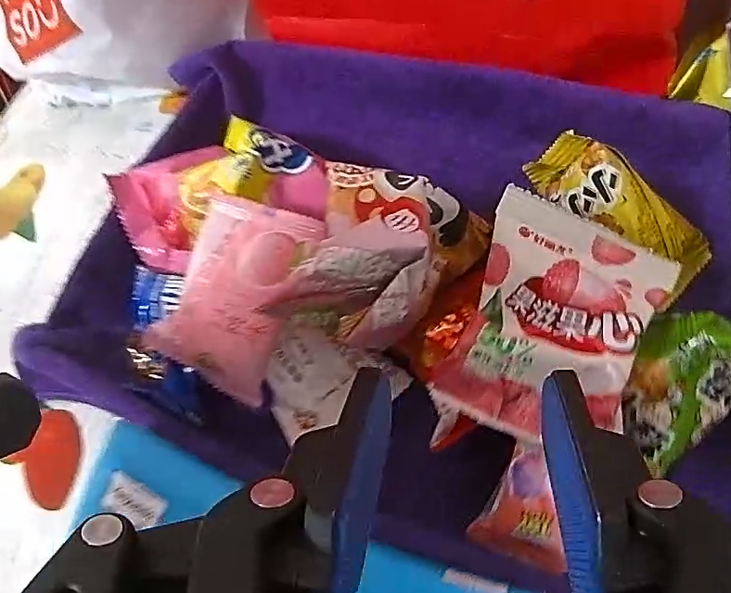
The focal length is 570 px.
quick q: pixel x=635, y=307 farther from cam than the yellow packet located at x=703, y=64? no
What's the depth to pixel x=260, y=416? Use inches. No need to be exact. It's roughly 9 inches from the lens.
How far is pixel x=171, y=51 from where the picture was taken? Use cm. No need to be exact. It's 31 centimetres away.
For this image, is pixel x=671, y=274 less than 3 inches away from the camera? no
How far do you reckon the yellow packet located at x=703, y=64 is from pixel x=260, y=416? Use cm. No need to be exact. Best guess: 26 centimetres.
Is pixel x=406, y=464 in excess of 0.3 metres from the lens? no
